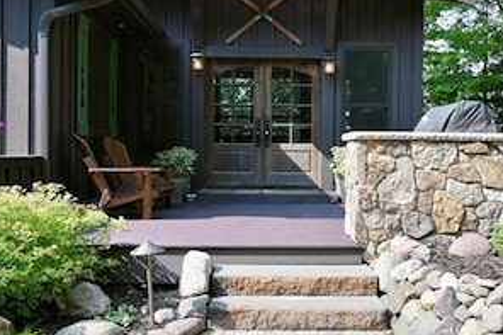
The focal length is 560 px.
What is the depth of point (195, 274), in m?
3.790
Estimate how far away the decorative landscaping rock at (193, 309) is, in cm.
359.0
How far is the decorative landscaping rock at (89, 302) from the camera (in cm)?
360.4
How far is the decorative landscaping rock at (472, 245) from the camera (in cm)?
413.7
